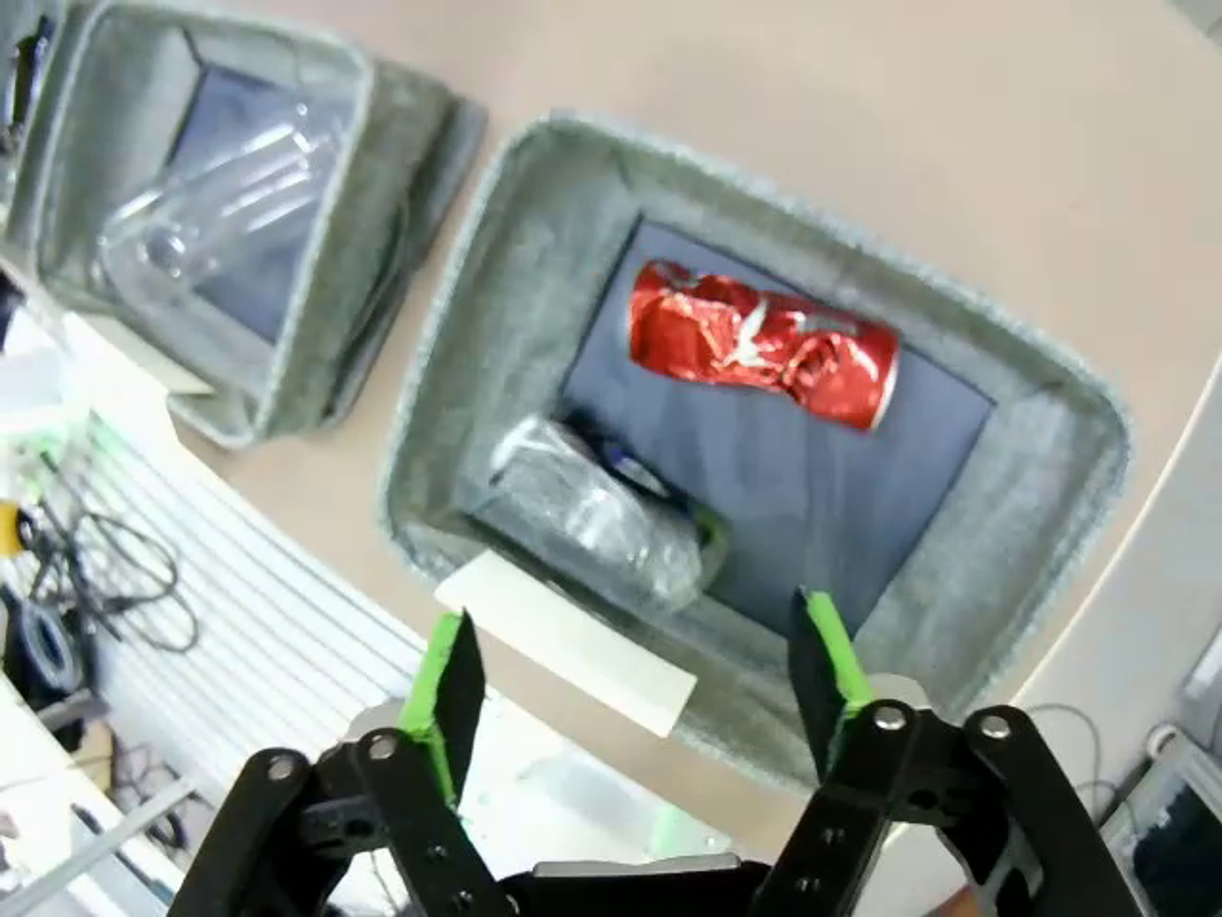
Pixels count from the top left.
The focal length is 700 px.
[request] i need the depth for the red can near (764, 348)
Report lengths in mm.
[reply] About 286 millimeters from the camera.
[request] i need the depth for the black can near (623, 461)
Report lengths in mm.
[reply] About 365 millimeters from the camera.
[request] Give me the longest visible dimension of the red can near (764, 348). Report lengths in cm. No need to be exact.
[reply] Around 12 centimeters long.
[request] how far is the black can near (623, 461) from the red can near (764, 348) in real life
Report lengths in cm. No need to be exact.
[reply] Around 11 centimeters, point to point.
